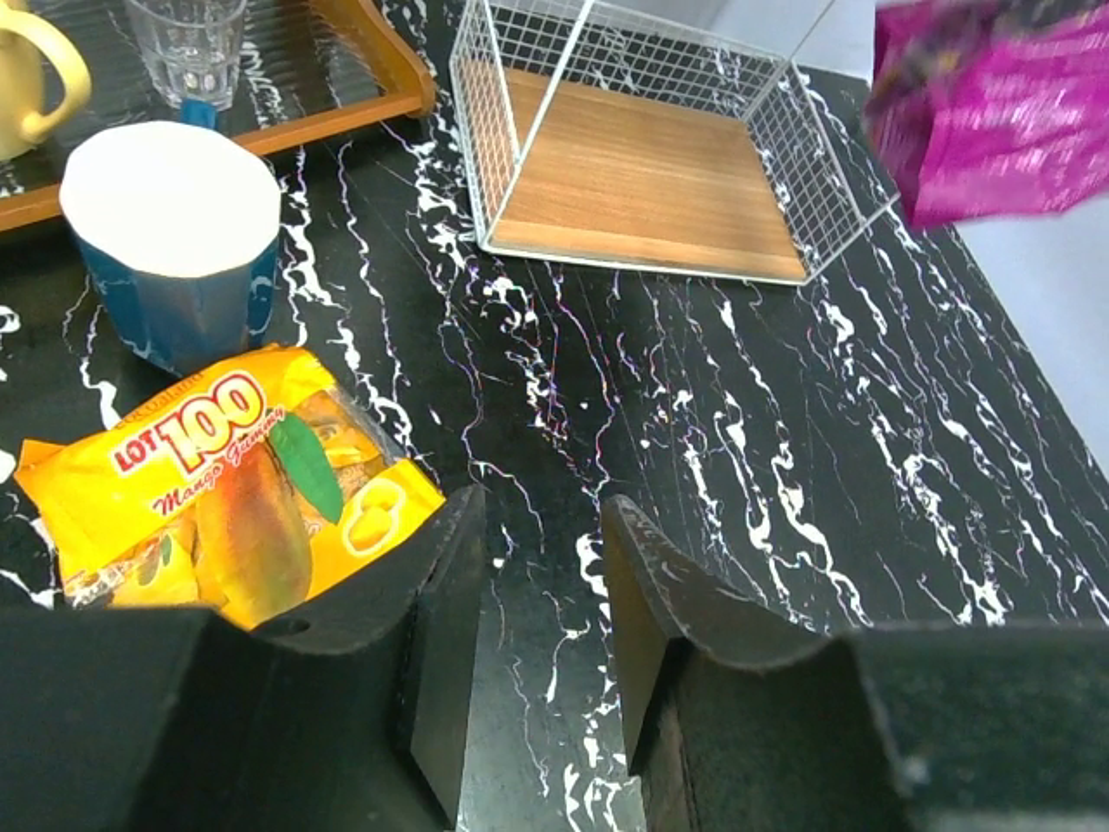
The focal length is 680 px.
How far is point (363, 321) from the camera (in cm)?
41.9
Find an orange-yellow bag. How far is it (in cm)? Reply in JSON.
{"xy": [248, 489], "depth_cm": 29.5}
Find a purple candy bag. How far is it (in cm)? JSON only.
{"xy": [988, 108], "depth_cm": 25.5}
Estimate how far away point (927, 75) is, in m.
0.274
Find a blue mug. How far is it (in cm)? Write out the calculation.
Pixel: (170, 208)
Edges: (90, 277), (280, 196)
Size in the image = √((280 - 90)² + (277 - 196)²) = 207 px
Real size ≈ 8.4 cm
Distance = focal length · real size / size in the image = 680 · 8.4 / 207 = 27.6 cm
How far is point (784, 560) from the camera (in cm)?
46.0
